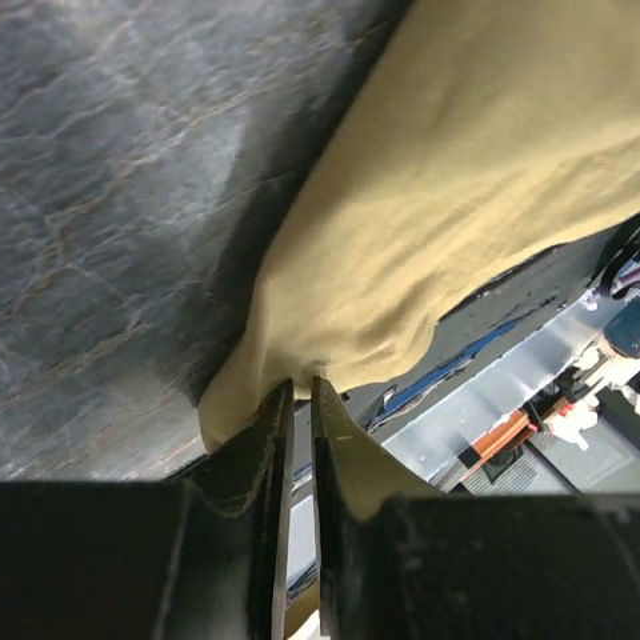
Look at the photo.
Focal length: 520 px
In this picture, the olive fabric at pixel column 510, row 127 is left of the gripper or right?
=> Right for the olive fabric at pixel column 510, row 127.
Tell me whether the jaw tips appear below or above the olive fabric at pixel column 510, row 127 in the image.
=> The jaw tips appear below the olive fabric at pixel column 510, row 127 in the image.
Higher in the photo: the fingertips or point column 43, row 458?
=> The fingertips are higher in the photo.
